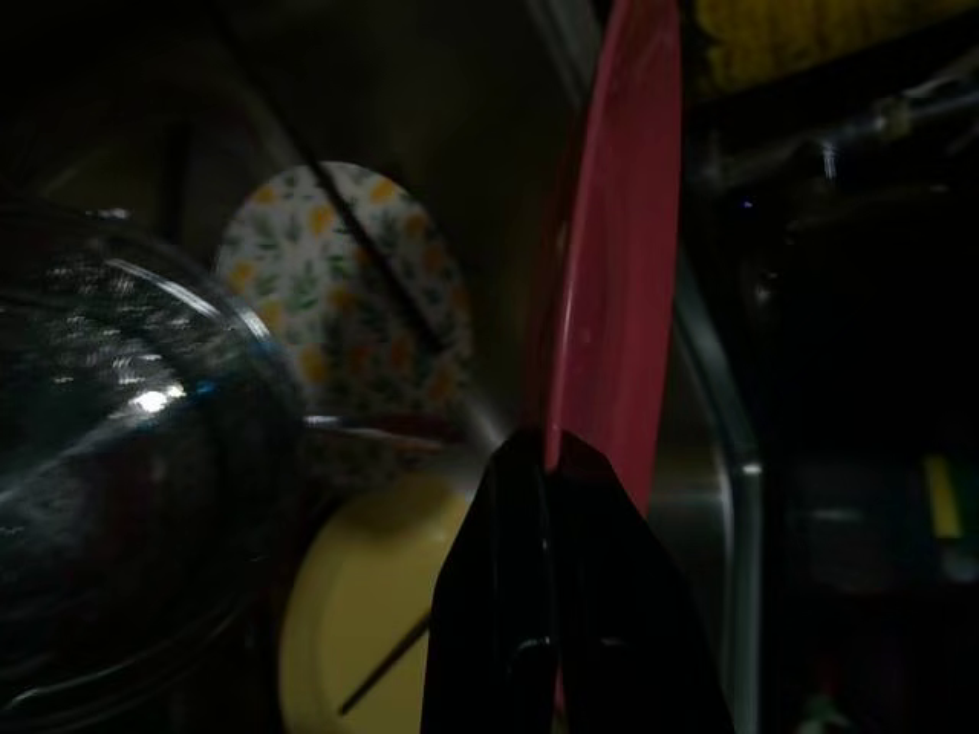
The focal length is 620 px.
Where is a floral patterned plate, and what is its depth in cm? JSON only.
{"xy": [291, 259], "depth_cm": 33.2}
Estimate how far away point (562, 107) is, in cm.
32.3
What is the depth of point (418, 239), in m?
0.40
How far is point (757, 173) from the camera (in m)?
0.38
